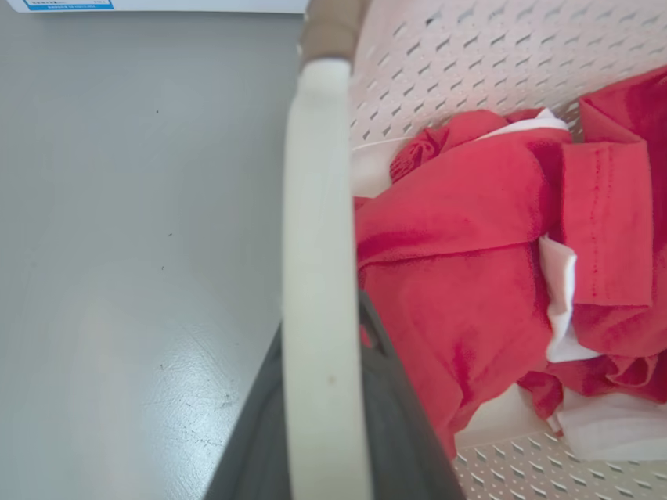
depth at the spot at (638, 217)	14.7 centimeters
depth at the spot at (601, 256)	14.7 centimeters
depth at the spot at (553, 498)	18.4 centimeters
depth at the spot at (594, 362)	19.2 centimeters
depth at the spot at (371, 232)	13.8 centimeters
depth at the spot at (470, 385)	14.0 centimeters
